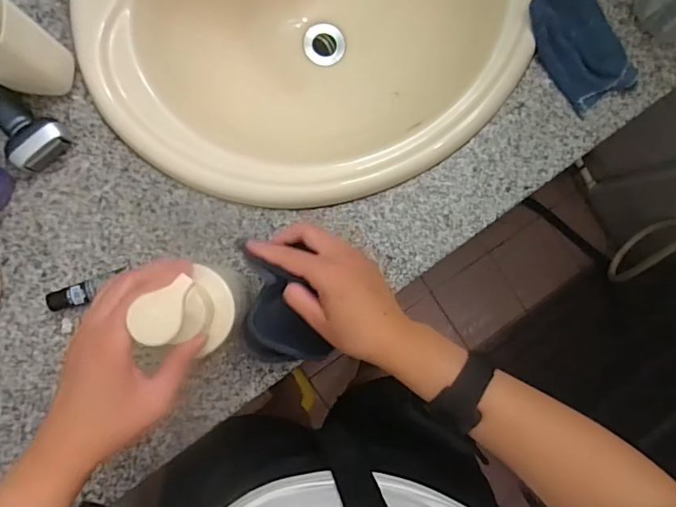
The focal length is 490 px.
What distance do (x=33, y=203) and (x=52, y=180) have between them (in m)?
0.03

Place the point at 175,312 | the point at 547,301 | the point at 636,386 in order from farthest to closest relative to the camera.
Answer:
the point at 547,301
the point at 636,386
the point at 175,312

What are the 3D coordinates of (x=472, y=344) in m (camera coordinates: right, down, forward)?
(0.376, 0.252, 1.331)

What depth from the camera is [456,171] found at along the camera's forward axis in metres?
0.54

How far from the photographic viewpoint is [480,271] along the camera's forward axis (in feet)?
4.32

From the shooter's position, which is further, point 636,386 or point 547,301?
point 547,301

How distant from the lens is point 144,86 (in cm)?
52.8

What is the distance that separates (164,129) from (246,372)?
27.2 cm

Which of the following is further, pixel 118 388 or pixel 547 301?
pixel 547 301

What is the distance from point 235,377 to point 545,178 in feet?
1.34

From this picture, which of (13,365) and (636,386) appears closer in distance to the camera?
(13,365)

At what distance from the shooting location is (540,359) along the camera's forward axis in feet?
3.52

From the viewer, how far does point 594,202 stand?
1574 mm

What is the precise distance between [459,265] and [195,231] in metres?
0.92

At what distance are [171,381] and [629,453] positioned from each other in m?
0.33

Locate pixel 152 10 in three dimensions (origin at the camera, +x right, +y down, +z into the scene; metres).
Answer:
(-0.201, -0.267, 0.550)

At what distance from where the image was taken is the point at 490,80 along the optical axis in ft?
1.75

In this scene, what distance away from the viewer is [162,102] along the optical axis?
53.3 centimetres

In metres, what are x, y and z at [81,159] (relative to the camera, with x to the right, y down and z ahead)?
(-0.263, -0.098, 0.528)

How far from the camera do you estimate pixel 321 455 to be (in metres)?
0.44

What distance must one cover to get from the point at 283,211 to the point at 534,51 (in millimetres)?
336

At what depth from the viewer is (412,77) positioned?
2.135ft

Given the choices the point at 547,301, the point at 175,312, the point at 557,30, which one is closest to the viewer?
the point at 175,312
